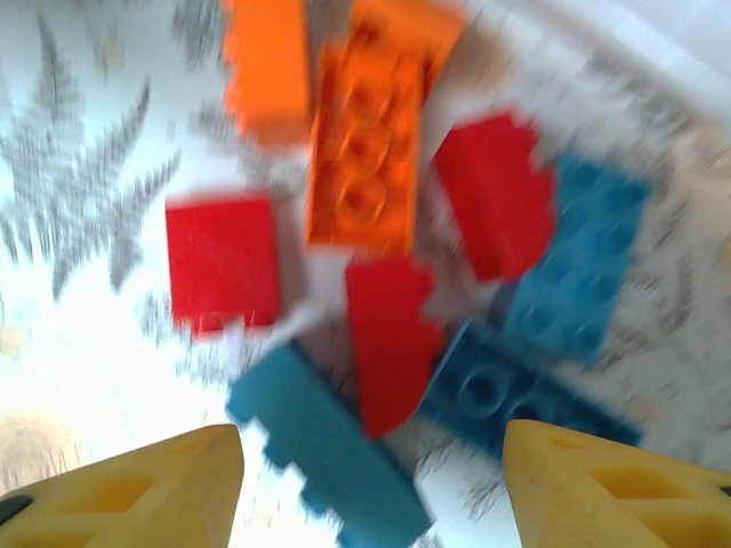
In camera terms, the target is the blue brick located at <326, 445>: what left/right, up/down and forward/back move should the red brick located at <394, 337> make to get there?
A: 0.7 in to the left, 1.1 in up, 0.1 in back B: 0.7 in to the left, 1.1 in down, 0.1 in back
B
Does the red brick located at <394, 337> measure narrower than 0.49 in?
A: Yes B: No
B
